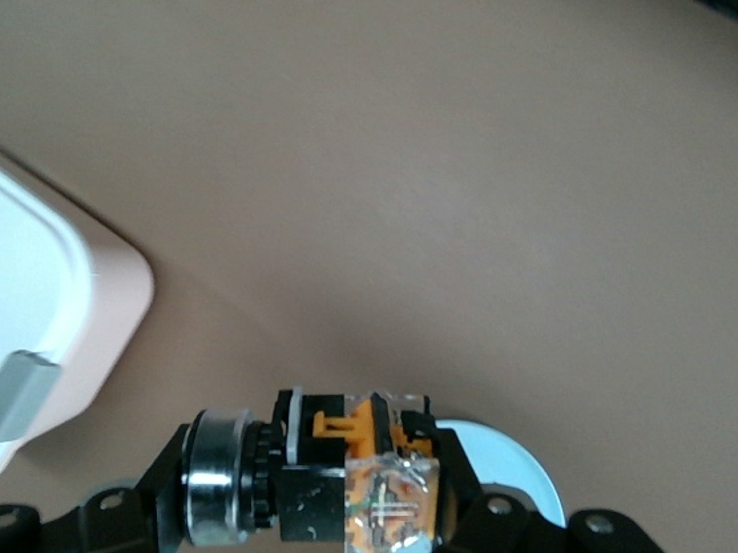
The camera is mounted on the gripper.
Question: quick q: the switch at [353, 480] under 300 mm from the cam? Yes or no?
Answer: yes

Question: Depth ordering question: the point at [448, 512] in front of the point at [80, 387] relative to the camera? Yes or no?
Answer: yes

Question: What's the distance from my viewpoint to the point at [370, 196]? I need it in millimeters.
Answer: 481

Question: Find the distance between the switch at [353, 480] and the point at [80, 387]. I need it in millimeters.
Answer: 416

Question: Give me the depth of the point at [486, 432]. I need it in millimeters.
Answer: 458

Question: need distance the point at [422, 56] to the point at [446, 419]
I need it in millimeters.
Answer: 335

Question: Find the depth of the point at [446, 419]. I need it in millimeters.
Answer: 472

